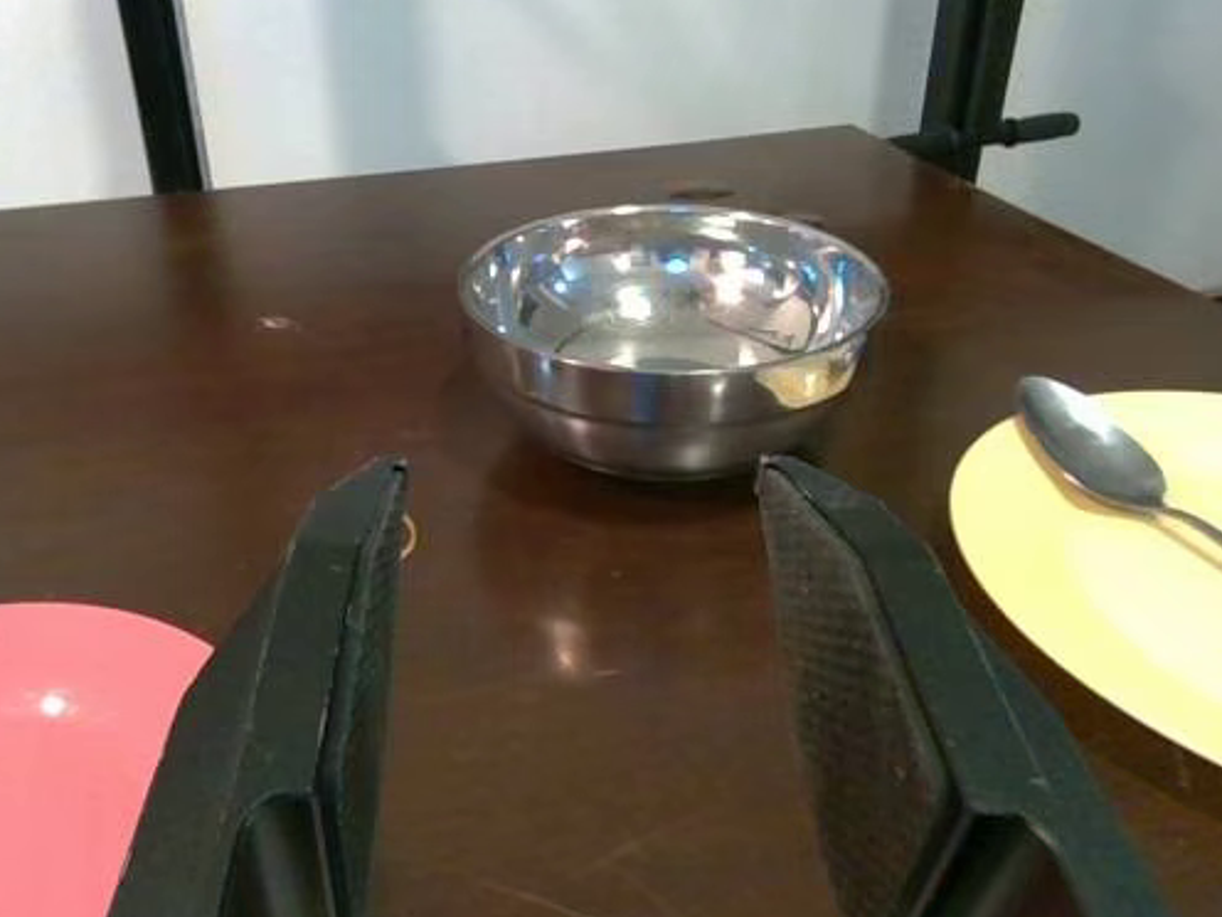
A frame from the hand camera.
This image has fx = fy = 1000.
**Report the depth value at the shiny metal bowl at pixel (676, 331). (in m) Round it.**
0.41 m

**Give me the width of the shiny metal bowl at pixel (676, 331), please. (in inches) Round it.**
5 in

